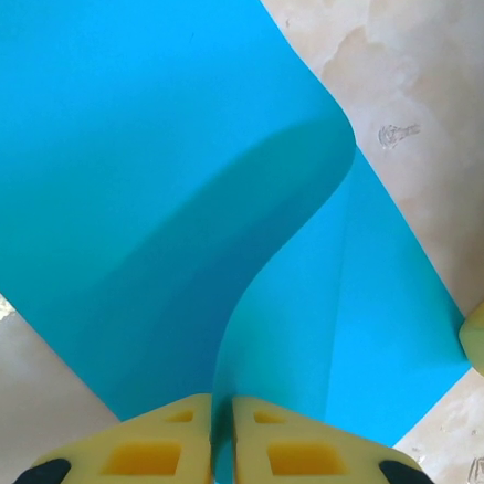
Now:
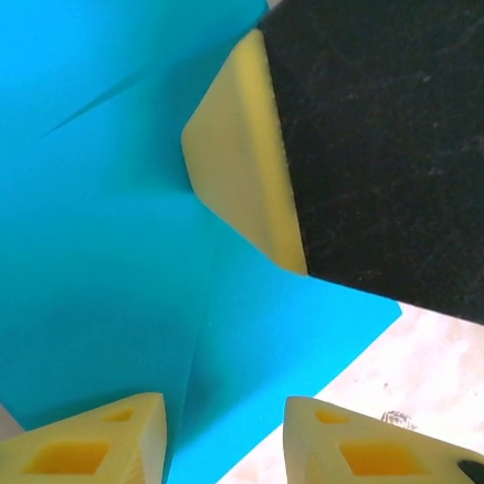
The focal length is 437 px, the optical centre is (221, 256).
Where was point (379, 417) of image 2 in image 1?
[469, 462]
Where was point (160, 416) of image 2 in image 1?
moved
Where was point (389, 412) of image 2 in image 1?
[480, 459]
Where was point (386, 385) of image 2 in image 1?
[474, 432]
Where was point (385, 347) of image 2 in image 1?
[469, 396]
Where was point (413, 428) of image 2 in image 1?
out of view
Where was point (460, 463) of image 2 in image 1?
on the gripper
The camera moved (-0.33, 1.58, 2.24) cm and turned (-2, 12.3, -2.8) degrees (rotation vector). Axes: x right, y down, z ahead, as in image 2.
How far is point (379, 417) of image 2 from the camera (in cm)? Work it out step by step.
In image 1: (469, 462)
Lens distortion: small
Corrected for the turn = (469, 462) rotated by (2, -12.3, 2.8) degrees = (346, 435)
Shift in x = 346 - 379 = -33 px
Pixels from centre = 346 - 221 = 125 px
Depth = (focal length * move right - pixels from centre * move ahead) / shift = (437 * (-0.33) - 125 * 2.24) / (-33) = (-144.21 - 280) / (-33) = -424.21 / (-33) = 12.9 cm
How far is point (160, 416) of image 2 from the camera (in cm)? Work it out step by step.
In image 1: it moved, so can't triangulate
Depth ≈ 8.8 cm
